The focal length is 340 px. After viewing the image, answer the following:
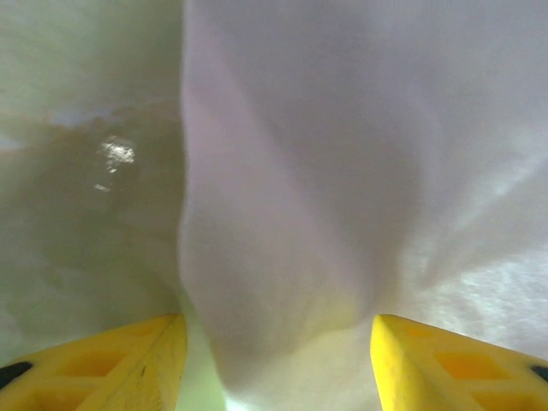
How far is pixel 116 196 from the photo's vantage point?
0.08 metres

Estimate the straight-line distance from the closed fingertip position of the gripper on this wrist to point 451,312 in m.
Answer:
0.05

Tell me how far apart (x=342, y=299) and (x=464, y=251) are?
3.5 centimetres

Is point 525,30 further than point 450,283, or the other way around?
point 450,283

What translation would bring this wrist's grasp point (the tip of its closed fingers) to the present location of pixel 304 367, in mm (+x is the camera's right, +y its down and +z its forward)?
(8, 20, 7)

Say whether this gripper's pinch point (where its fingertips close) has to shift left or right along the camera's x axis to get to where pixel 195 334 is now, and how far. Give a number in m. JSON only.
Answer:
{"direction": "left", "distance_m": 0.023}

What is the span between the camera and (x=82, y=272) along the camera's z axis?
8.3 centimetres

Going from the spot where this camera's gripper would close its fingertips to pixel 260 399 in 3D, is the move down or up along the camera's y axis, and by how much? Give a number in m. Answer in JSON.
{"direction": "down", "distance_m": 0.032}

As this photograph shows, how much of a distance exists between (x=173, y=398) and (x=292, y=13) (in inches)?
3.68

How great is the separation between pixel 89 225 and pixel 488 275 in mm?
106

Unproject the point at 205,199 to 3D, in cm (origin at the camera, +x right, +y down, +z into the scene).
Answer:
(-1.6, -0.1, 7.8)

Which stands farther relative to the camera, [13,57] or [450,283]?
[450,283]

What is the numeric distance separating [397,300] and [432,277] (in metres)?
0.01

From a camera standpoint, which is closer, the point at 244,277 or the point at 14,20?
the point at 14,20

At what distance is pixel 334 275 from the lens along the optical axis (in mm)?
89

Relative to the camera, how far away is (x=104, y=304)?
0.286ft

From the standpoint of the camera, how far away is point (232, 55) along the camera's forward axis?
2.61 inches

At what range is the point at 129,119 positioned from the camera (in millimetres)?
69

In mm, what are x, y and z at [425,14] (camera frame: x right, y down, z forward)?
(30, -38, 67)

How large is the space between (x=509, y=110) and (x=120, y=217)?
9.3cm

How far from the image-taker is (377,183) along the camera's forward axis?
0.264 ft

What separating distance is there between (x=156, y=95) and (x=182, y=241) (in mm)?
34

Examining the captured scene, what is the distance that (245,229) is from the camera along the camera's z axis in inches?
3.21

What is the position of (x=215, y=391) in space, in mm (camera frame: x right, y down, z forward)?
(-18, 57, 103)

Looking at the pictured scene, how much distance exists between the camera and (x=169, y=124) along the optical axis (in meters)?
0.07
